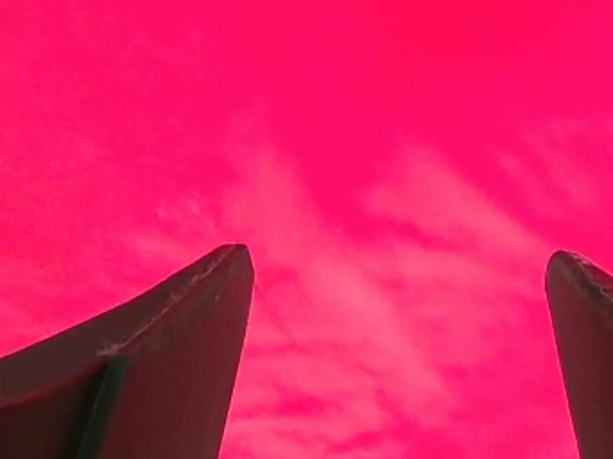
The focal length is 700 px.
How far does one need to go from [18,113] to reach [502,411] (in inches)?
7.66

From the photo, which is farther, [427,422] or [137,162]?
[427,422]

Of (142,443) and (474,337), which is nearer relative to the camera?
(142,443)

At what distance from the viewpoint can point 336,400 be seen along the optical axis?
267 millimetres

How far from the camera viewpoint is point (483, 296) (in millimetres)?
235

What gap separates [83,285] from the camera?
0.25m

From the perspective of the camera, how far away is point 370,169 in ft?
0.71

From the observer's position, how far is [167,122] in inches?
8.59

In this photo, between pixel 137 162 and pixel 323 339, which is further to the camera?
pixel 323 339

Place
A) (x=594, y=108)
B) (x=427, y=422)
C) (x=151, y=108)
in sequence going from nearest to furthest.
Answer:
(x=594, y=108) < (x=151, y=108) < (x=427, y=422)

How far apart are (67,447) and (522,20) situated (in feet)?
0.53

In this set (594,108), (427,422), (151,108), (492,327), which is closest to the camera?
(594,108)

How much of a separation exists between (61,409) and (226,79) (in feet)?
0.48

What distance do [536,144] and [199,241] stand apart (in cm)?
11.4

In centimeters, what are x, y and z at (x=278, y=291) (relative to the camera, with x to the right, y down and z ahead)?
(-0.9, 2.1, 24.5)

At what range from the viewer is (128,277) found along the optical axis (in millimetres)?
250

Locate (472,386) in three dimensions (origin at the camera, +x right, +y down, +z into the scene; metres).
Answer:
(0.061, 0.058, 0.256)

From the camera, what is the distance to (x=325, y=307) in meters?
0.25

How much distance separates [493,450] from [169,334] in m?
0.20

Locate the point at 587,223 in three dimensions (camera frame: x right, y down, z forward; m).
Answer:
(0.090, -0.002, 0.216)

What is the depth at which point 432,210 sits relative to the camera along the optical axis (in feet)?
0.72

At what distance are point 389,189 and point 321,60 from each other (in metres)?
0.05

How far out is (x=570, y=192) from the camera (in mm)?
211
